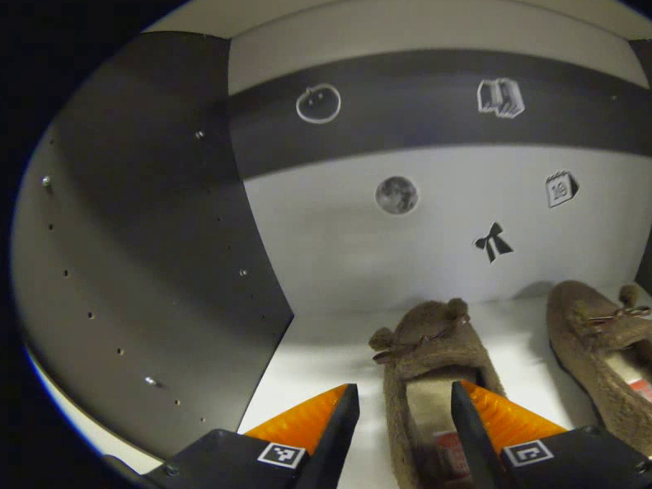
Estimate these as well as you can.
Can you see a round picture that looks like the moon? Yes, on the back wall.
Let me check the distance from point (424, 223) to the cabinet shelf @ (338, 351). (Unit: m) About 0.173 m.
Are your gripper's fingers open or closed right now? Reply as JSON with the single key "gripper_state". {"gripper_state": "open"}
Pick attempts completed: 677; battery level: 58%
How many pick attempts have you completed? I have completed 677 pick attempts.
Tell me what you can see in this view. My two orange-tipped gripper fingers are in front of a pair of fuzzy brown slippers with bows, sitting on a white surface inside a compartment with dark side panels and small pictures on its back wall.
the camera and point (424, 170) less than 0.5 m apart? Yes.
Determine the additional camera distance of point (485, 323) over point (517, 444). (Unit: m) About 0.180 m.
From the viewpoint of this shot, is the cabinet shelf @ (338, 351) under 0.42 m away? Yes.
